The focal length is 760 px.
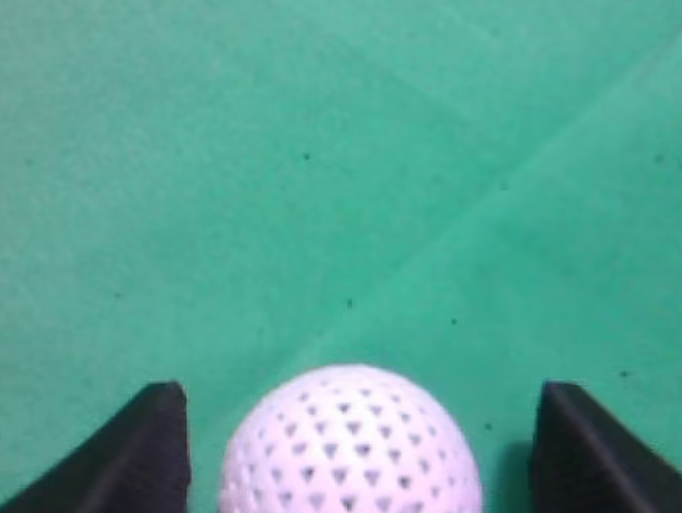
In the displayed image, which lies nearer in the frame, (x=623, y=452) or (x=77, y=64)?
(x=623, y=452)

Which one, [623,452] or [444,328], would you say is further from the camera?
[444,328]

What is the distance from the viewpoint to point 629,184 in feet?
0.464

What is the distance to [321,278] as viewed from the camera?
0.143 meters

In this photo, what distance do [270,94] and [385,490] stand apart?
7.7 cm

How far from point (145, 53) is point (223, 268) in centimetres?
4.3

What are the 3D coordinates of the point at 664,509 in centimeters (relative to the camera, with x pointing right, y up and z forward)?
(3.5, -2.7, 8.3)

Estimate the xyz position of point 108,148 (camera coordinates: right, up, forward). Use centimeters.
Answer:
(-4.4, 2.0, 14.5)

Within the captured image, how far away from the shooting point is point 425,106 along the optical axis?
143mm

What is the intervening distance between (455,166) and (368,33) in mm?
30

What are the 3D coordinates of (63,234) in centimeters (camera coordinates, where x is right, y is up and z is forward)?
(-5.2, 0.4, 14.5)

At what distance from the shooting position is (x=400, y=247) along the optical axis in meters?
0.143

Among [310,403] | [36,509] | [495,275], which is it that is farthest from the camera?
[495,275]

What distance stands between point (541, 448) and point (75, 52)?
10.8cm

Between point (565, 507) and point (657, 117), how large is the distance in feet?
0.249

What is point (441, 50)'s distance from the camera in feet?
0.469

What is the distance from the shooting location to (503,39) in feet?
0.468

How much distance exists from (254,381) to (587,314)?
63mm

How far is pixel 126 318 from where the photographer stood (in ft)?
0.473

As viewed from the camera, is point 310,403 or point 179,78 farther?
point 179,78

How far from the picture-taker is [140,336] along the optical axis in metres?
0.144

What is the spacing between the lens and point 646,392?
0.460ft

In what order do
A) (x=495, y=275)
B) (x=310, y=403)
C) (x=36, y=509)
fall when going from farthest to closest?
1. (x=495, y=275)
2. (x=310, y=403)
3. (x=36, y=509)
